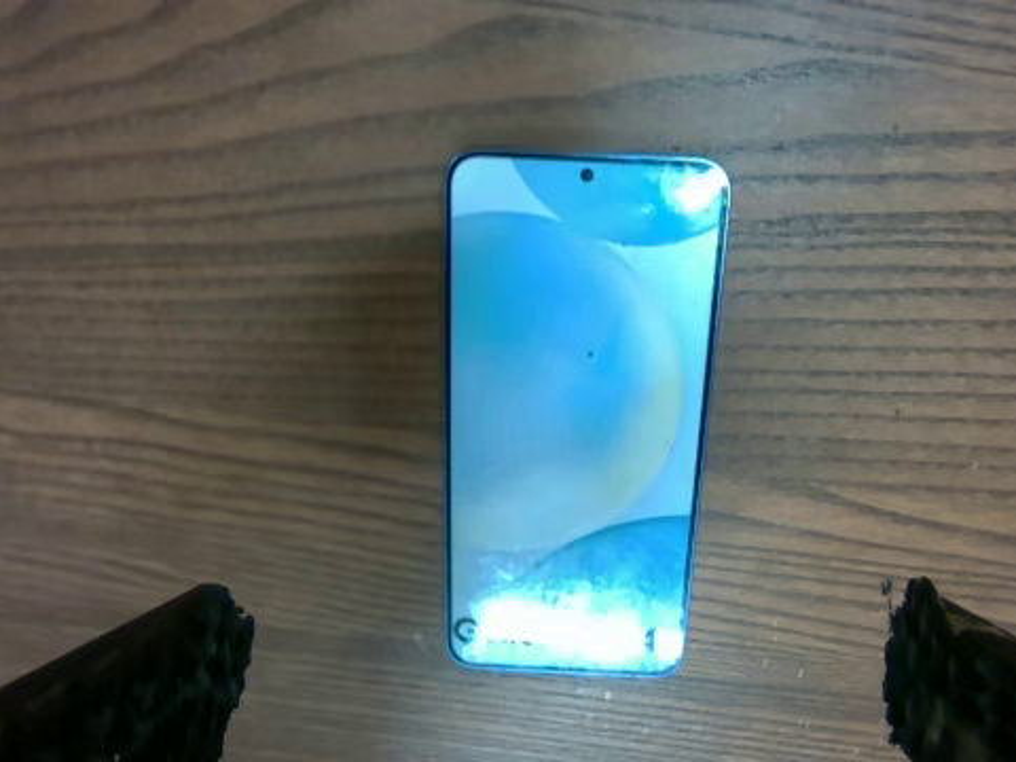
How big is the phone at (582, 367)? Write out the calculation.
Actual size: about 15.4 cm
Edges: (573, 670), (589, 158)
Size in the image = sqrt((589 - 573)^2 + (670 - 158)^2) = 512 px
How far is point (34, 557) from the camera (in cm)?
21.9
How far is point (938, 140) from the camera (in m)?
0.184
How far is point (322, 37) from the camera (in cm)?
17.9
